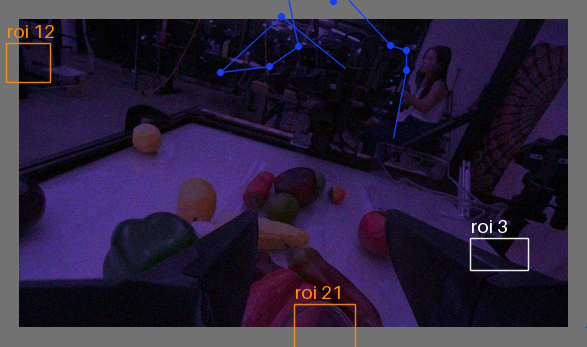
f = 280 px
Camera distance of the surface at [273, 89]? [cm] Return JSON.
{"result_cm": 58.3}
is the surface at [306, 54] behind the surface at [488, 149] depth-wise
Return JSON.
{"result": false}
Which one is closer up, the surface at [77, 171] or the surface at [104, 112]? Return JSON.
{"result": "surface at [77, 171]"}
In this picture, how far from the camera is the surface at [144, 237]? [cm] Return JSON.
{"result_cm": 22.4}
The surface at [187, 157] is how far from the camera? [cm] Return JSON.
{"result_cm": 54.9}
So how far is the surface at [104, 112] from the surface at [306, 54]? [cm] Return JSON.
{"result_cm": 334.1}
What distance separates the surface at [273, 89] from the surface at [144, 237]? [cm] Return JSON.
{"result_cm": 43.4}
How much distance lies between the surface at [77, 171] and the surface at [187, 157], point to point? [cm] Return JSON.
{"result_cm": 18.1}
